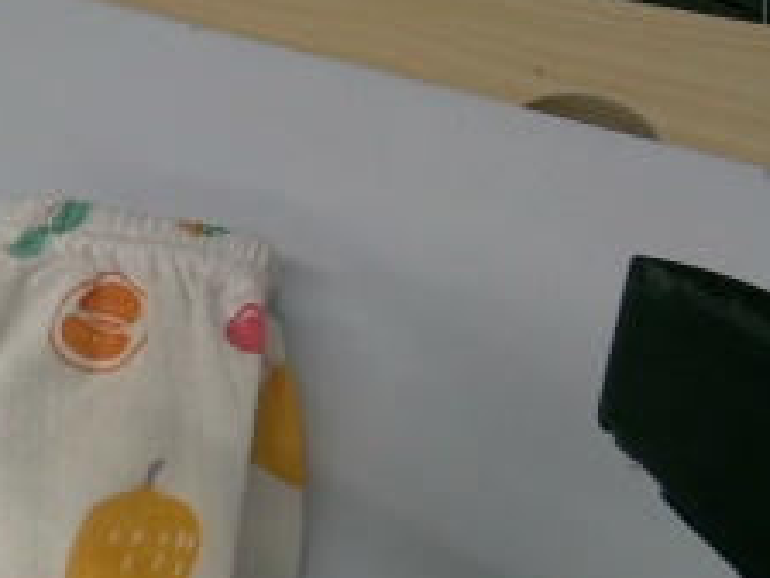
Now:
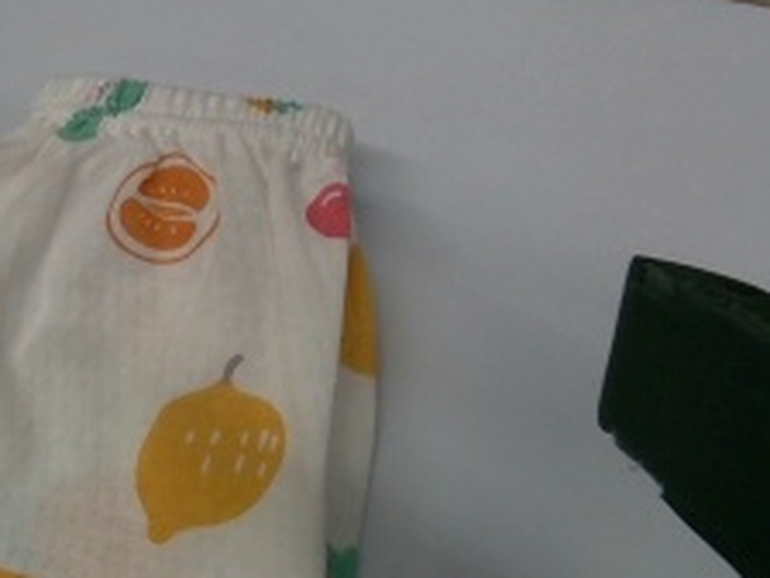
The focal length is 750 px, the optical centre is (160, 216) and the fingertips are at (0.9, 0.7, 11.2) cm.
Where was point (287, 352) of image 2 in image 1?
[203, 457]
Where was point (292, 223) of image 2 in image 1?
[212, 338]
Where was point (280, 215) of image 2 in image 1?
[201, 330]
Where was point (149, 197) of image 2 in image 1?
[88, 312]
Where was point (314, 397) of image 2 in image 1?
[227, 499]
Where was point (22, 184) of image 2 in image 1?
out of view
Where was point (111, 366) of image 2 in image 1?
[50, 469]
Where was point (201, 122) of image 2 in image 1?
[136, 242]
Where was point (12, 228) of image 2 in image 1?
out of view
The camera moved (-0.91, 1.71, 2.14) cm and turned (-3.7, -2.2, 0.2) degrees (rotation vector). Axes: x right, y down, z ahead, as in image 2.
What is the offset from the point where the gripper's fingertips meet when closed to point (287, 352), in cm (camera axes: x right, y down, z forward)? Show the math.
Match in image 1: (203, 457)
Lens distortion: small
With the camera's turn undone = (203, 457) rotated by (3.7, 2.2, -0.2) degrees = (232, 405)
Shift in x = 232 − 287 = -55 px
Pixels from centre = 232 − 160 = 72 px
Depth = (focal length × move right − pixels from centre × move ahead) / shift = (750 × (-0.91) − 72 × 2.14) / (-55) = (-682.5 − 154.08) / (-55) = -836.58 / (-55) = 15.2 cm
Right of the camera = (x − centre x) × depth / focal length = (287 − 160) × 15.2 / 750 = 2.6 cm
Down from the camera = (y − centre y) × depth / focal length = (352 − 216) × 15.2 / 750 = 2.8 cm
From the fingertips = (right, down, depth) − fingertips = (2.6, 2.8, 15.2) − (0.9, 0.7, 11.2) = (1.7, 2.1, 4.0) cm
Between the fingers? no
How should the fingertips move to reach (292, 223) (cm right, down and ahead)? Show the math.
Match in image 1: (212, 338)
Lens distortion: small
With the camera's turn undone = (212, 338) rotated by (3.7, 2.2, -0.2) degrees = (241, 289)
Shift in y = 289 − 223 = 66 px
Pixels from centre = 289 − 216 = 73 px
Depth = (focal length × move down − pixels from centre × move ahead) / shift = (750 × 1.71 − 73 × 2.14) / 66 = (1282.5 − 156.22) / 66 = 1126.28 / 66 = 17.1 cm
Right of the camera = (x − centre x) × depth / focal length = (292 − 160) × 17.1 / 750 = 3.0 cm
Down from the camera = (y − centre y) × depth / focal length = (223 − 216) × 17.1 / 750 = 0.2 cm
From the fingertips = (right, down, depth) − fingertips = (3.0, 0.2, 17.1) − (0.9, 0.7, 11.2) = (2.1, -0.5, 5.9) cm
Between the fingers? no
